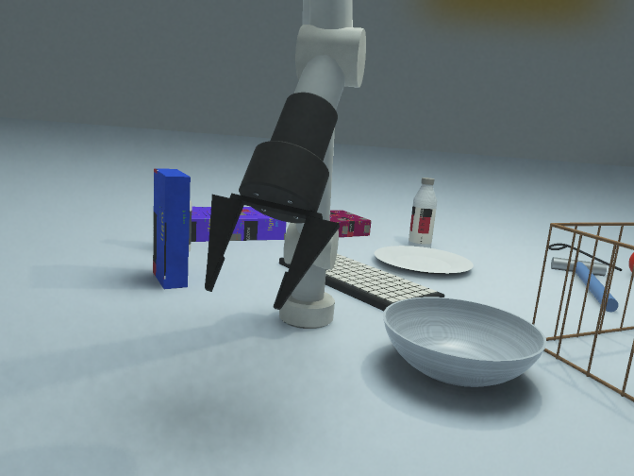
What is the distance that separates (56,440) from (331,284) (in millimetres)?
526

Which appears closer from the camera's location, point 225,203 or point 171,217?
point 225,203

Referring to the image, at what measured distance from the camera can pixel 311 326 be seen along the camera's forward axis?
73.6cm

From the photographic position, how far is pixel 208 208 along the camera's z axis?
1.268 metres

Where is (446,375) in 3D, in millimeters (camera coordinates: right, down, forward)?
(141, 149, 572)

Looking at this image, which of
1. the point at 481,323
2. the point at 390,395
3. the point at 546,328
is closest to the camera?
the point at 390,395

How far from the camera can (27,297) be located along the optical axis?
77.5 cm

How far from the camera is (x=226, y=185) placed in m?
1.993

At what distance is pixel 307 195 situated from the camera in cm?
48.3

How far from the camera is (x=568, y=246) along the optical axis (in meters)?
1.403

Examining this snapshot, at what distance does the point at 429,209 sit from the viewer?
1221 mm

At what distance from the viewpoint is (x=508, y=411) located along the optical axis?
562mm

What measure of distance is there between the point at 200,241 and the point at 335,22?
704 mm

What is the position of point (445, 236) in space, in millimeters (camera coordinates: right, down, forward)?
(346, -4, 1416)

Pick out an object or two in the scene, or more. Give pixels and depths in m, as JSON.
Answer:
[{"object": "hammer", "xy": [583, 276], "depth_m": 1.058}, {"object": "bowl", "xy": [463, 339], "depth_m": 0.707}, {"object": "bottle", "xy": [423, 215], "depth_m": 1.225}, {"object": "box", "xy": [171, 228], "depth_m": 0.833}]

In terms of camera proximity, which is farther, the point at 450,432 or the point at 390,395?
the point at 390,395

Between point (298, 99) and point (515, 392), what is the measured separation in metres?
0.408

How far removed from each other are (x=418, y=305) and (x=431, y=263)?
408 millimetres
